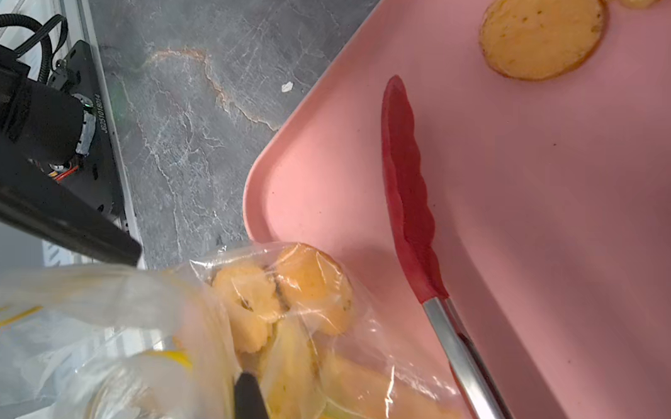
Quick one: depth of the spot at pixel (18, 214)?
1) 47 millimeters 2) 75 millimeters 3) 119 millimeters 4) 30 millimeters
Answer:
2)
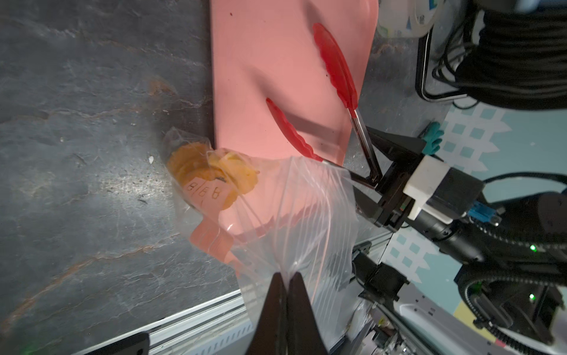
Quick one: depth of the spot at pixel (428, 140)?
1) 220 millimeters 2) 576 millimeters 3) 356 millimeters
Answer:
2)
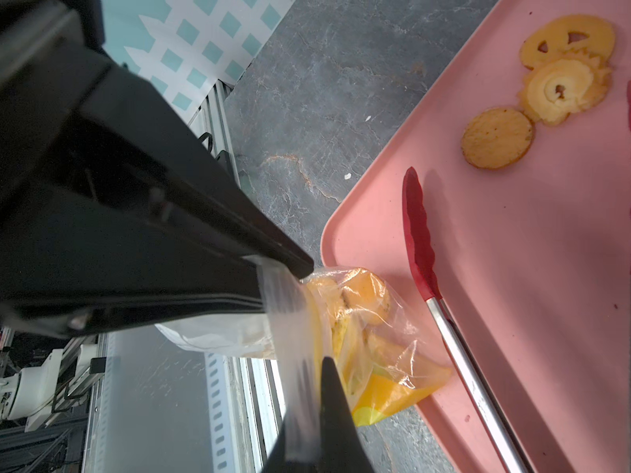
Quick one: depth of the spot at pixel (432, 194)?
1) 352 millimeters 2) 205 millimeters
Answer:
2)
